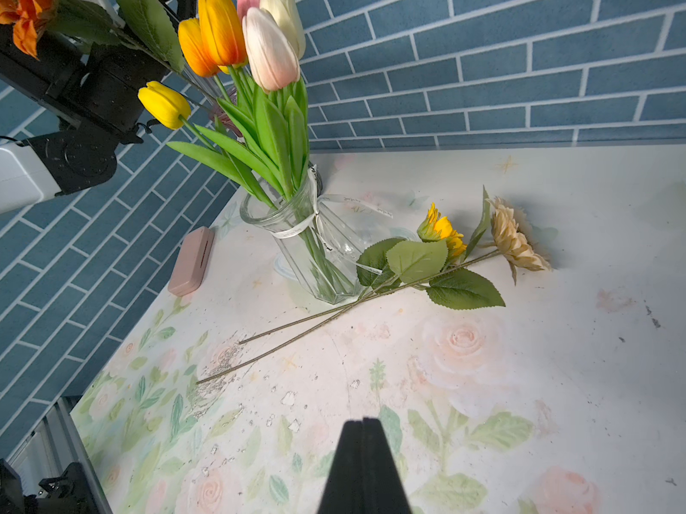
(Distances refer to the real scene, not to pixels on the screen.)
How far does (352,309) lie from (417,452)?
0.19 m

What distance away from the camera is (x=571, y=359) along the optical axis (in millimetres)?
276

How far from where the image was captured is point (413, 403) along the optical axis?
12.58 inches

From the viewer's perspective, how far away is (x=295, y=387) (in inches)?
15.75

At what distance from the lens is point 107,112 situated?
33.6cm

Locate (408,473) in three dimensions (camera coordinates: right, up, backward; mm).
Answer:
(68, -208, -287)

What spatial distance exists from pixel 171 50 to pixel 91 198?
1.405ft

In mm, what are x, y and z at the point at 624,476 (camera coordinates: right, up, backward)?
(230, -167, -219)

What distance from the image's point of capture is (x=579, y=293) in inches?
11.97

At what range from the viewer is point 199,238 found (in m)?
0.69

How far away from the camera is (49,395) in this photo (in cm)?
63.7

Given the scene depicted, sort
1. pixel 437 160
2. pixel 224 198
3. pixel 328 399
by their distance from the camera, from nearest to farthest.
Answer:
pixel 328 399
pixel 437 160
pixel 224 198

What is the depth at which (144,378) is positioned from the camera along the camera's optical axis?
21.96 inches

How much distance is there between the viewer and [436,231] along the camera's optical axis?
13.98 inches

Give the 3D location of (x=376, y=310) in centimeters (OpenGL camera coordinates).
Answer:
(4.9, -7.2, -40.7)

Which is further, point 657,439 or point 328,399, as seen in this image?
point 328,399

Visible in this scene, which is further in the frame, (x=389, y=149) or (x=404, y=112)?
(x=389, y=149)

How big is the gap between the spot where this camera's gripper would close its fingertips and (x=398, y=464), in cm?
25.7

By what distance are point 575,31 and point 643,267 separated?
26.3cm

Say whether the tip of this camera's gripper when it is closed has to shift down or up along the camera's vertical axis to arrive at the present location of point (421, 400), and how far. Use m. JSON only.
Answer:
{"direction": "down", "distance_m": 0.097}

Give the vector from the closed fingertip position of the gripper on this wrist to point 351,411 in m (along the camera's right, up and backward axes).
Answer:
(0.006, -0.123, -0.254)

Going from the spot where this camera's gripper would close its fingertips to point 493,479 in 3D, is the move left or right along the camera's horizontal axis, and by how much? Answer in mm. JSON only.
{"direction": "right", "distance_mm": 135}

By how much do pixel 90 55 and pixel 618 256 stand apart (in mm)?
608

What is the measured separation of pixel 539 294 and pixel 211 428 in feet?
1.56

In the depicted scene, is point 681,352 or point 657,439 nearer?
point 657,439

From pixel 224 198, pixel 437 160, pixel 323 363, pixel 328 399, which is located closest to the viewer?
pixel 328 399

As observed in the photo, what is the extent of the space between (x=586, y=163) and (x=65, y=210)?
0.91m
